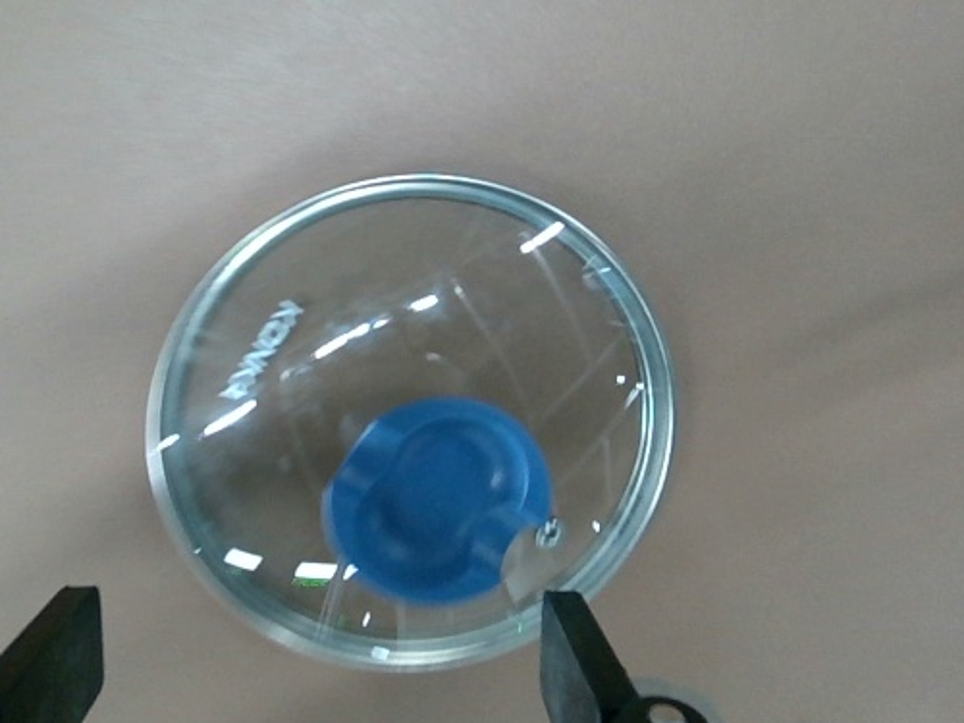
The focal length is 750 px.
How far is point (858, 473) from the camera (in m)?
0.263
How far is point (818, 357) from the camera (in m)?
0.252
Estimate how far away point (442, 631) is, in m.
0.269
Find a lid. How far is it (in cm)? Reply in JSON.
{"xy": [334, 492], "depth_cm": 20.7}
